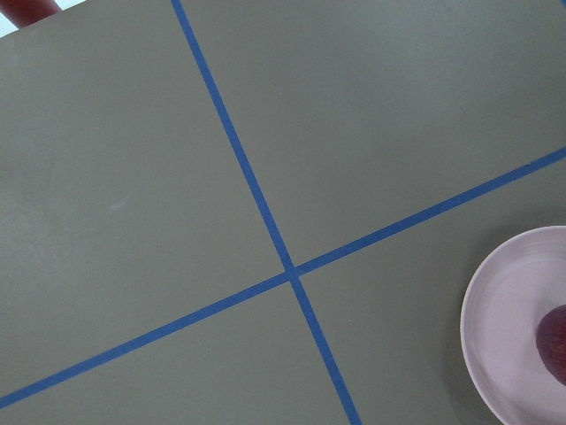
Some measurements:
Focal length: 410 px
Is the spot at pixel (95,305) nearer than 0.2 metres to the camera or not?
[A] Yes
[B] No
[B]
Checking: how far is the spot at pixel (41,203) from my camera right now?
[A] 0.18 metres
[B] 0.11 metres
[C] 0.46 metres
[D] 0.28 metres
[C]
Estimate how far from the lens the spot at pixel (397,161) is.
[A] 0.44 metres
[B] 0.23 metres
[C] 0.84 metres
[A]
